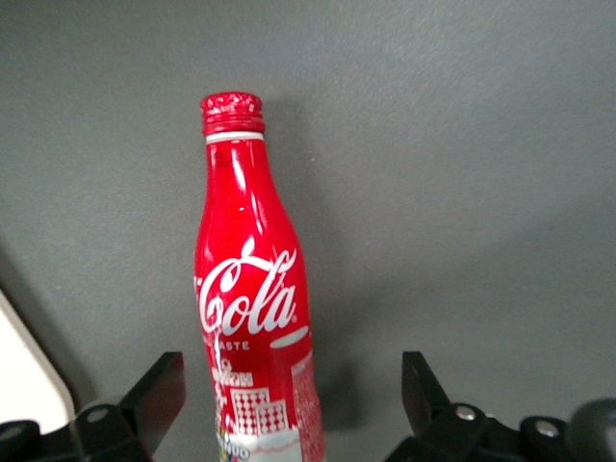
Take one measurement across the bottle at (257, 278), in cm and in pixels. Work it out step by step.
Physical size ≈ 4.9 cm
Edge pixels: (195, 285), (306, 273)
Apparent size = √((306 − 195)² + (285 − 273)²) = 112 px
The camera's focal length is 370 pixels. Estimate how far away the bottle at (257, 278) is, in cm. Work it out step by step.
Depth = focal length × physical size / apparent size = 370 × 4.9 / 112 = 16.2 cm
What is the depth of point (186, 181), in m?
0.201
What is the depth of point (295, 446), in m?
0.164
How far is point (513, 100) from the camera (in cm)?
18.7
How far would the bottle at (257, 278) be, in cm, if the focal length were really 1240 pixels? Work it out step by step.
Depth = focal length × physical size / apparent size = 1240 × 4.9 / 112 = 54.2 cm
